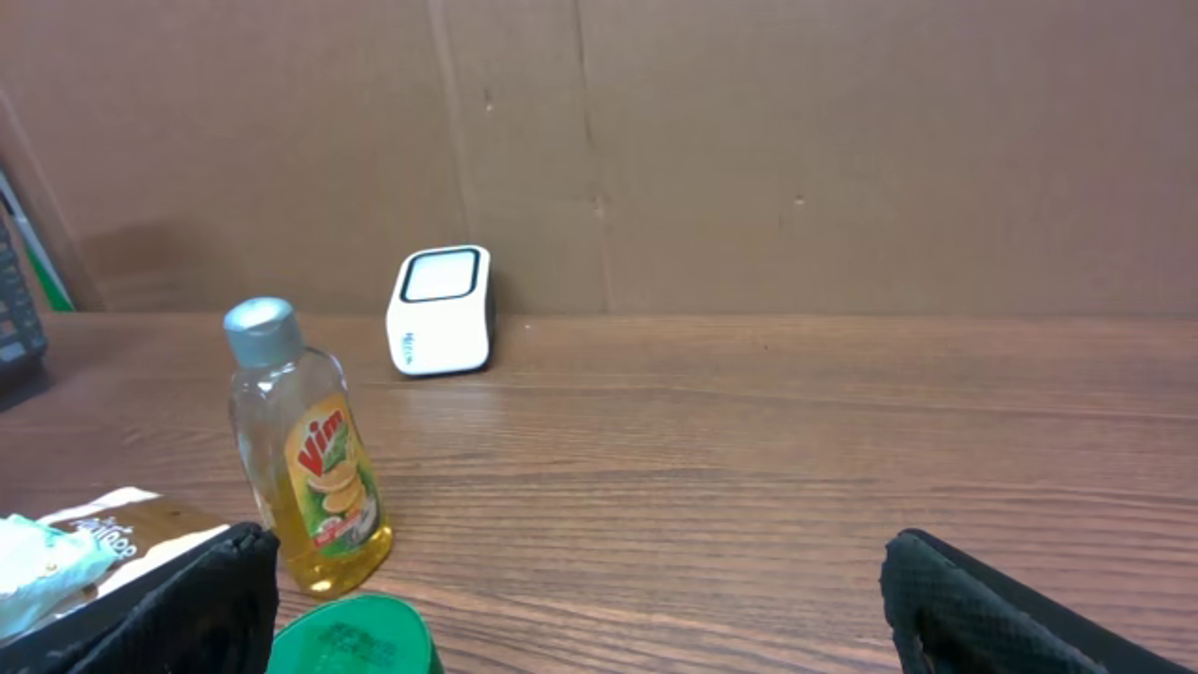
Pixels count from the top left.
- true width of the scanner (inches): 3.7
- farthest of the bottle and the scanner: scanner
